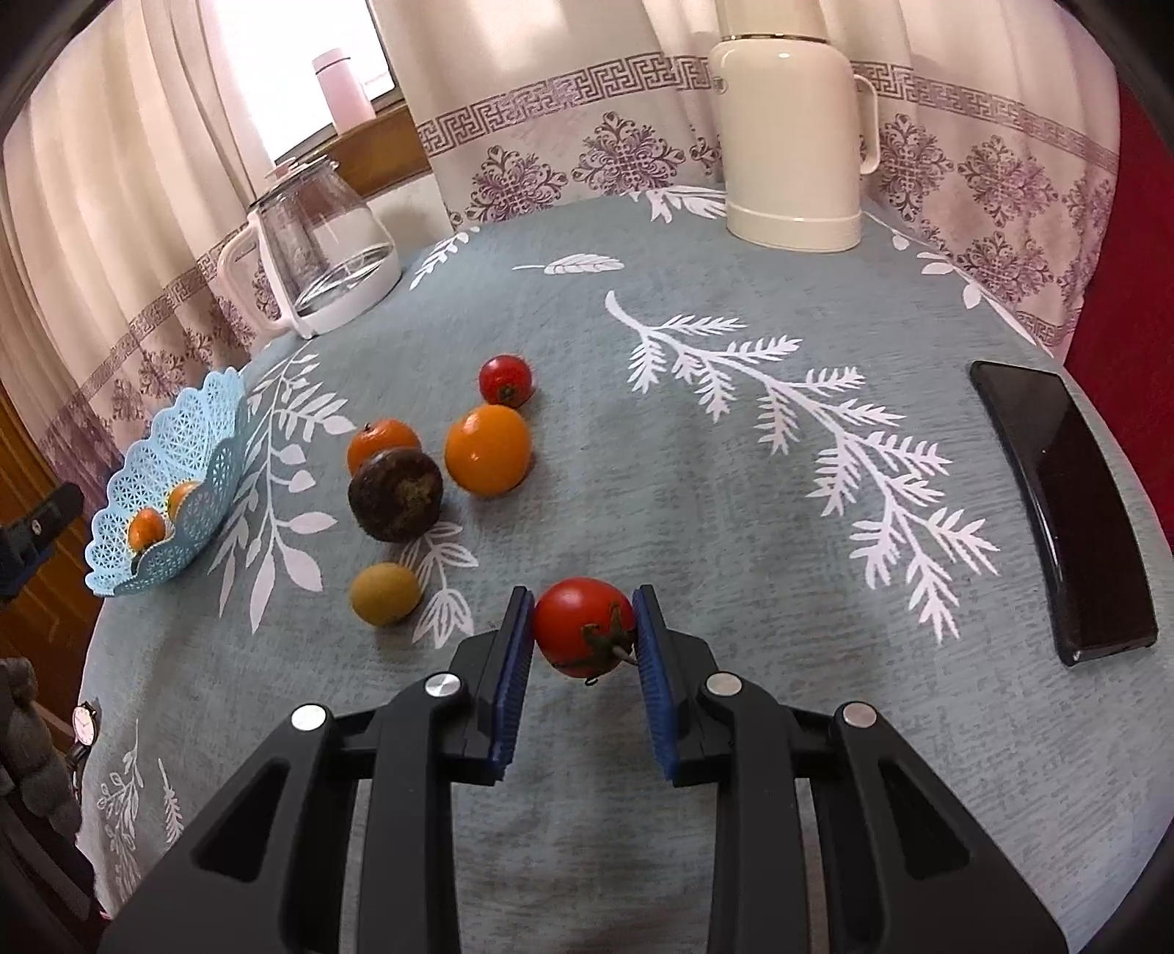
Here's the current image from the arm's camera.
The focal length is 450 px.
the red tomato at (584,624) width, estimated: 2.6 centimetres
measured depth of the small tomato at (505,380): 22.6 centimetres
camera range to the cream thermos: 23.1 centimetres
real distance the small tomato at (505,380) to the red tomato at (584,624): 15.2 centimetres
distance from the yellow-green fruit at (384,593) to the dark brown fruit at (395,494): 4.3 centimetres
